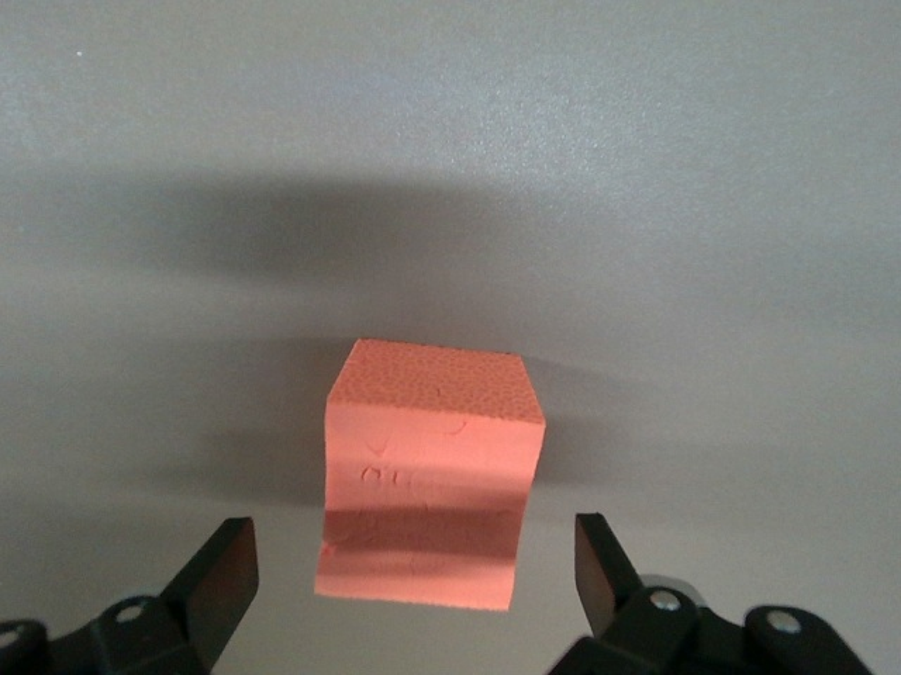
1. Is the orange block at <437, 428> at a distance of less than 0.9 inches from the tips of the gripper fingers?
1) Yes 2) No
2
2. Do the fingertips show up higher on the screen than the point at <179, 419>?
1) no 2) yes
1
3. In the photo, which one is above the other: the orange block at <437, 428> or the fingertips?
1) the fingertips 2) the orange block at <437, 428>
2
